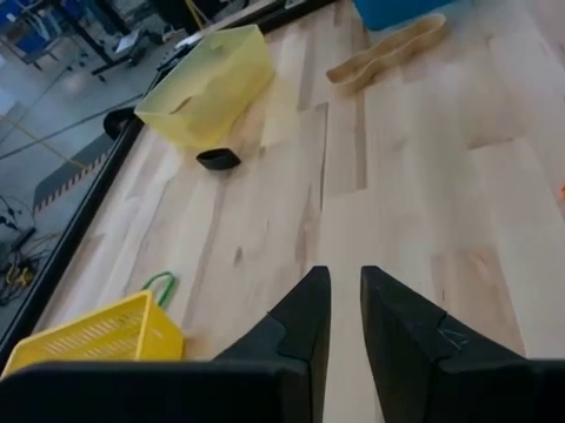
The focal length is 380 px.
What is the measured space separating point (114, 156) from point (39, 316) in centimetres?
26.8

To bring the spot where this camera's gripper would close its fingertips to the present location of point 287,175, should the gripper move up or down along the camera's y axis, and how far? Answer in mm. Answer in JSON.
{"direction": "up", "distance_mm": 57}

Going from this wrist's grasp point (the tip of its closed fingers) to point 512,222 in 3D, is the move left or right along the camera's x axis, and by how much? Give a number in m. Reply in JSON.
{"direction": "right", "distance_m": 0.138}

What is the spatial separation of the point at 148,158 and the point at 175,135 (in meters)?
0.09

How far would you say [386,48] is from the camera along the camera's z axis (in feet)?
1.48

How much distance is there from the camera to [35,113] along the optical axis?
5020 millimetres

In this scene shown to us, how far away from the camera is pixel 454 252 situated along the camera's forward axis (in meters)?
0.26

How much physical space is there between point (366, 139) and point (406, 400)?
0.33 meters

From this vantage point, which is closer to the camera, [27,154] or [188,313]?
[188,313]

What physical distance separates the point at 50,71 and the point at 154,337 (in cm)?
645.8

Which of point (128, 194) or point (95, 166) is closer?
point (128, 194)

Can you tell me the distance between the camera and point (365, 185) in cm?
33.6

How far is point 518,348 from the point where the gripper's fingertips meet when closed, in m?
0.16

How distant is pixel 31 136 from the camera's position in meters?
4.45

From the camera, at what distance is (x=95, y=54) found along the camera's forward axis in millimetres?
4945

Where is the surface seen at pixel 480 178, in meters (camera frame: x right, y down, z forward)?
(0.152, -0.026, 0.281)

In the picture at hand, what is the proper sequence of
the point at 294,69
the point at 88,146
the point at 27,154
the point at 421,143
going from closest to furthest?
the point at 421,143 < the point at 294,69 < the point at 88,146 < the point at 27,154

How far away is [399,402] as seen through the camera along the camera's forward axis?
72 millimetres

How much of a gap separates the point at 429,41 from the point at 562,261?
29.9 cm

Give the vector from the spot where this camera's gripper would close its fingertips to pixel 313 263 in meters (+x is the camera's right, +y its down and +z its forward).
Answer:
(0.008, 0.023, 0.203)

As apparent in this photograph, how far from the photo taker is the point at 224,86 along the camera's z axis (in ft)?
1.69

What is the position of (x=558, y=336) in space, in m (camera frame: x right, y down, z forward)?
(0.150, 0.068, 0.194)

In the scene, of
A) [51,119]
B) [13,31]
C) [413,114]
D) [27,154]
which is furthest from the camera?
[13,31]

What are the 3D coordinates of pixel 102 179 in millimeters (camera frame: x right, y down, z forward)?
(-271, -49, 599)

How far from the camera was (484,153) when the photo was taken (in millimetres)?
293

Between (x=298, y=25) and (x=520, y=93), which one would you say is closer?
(x=520, y=93)

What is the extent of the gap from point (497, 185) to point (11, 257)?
3.26 m
